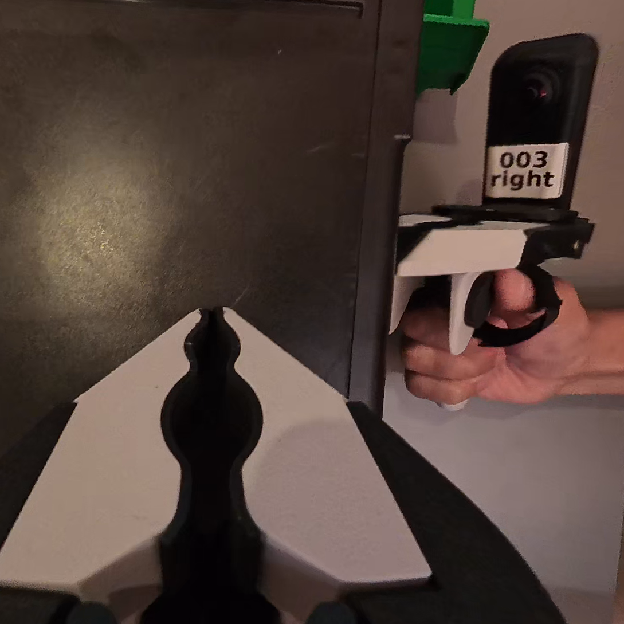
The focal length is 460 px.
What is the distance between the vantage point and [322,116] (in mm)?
164

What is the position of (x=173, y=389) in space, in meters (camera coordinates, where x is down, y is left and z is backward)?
(0.017, 0.031, -0.095)

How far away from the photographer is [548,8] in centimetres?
44.3

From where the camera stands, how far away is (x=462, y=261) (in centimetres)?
20.4

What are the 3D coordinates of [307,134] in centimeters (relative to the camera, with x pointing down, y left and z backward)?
(-5.7, 0.4, -16.2)

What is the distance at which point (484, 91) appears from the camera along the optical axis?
1.395 ft

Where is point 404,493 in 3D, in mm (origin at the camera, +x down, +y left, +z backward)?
(31, -15, -79)

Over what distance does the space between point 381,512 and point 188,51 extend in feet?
0.50

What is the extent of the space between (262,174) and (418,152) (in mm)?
280

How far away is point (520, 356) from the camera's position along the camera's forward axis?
302mm

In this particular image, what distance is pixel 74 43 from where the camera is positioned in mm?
150

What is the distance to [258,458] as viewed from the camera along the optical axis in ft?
0.26

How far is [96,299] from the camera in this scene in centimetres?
14.1

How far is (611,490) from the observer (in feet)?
1.34

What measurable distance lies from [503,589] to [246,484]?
38 millimetres
